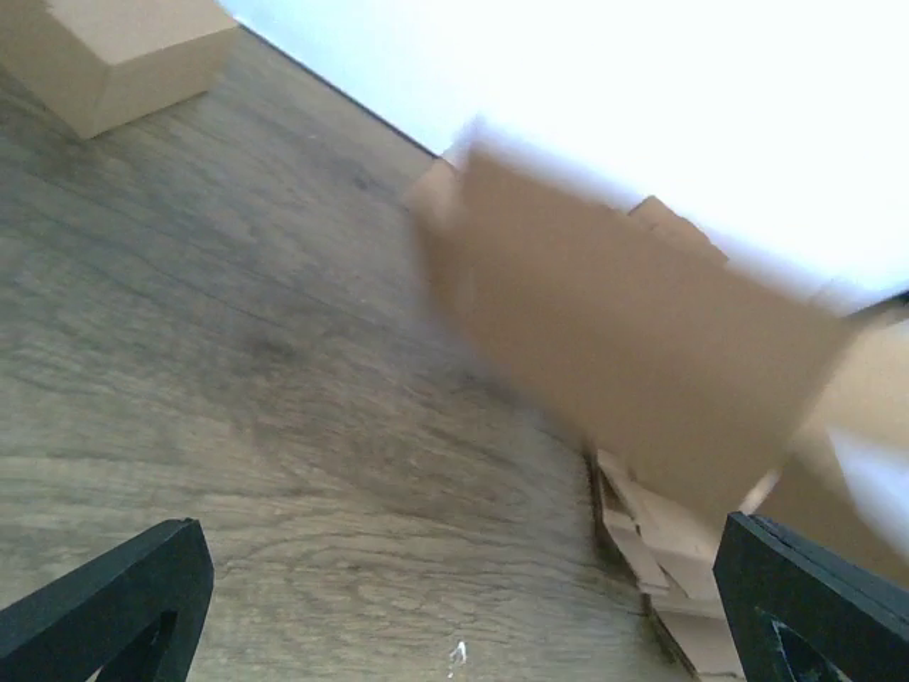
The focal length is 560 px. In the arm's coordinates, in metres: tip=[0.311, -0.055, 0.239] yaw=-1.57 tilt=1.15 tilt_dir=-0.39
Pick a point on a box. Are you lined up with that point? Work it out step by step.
Box: at (105, 63)
Going straight down, the gripper lands at: (124, 642)
Error right in the image ≈ -0.100 m
Error up in the image ≈ 0.257 m
Image right, in the arm's axes = (cos(yaw), sin(yaw)) = (cos(-1.57), sin(-1.57)) = (0.001, -1.000)
Image up, in the arm's axes = (-sin(yaw), cos(yaw)) = (1.000, 0.001)
Move = error right × image right + error up × image up = -0.100 × (0.001, -1.000) + 0.257 × (1.000, 0.001) = (0.257, 0.100) m
Target = tip + move = (0.311, -0.055) + (0.257, 0.100) = (0.568, 0.045) m
Distance to move = √(0.257² + 0.100²) = 0.276 m
Lined up (within 0.02 m)? 0.276 ≥ 0.02, so no
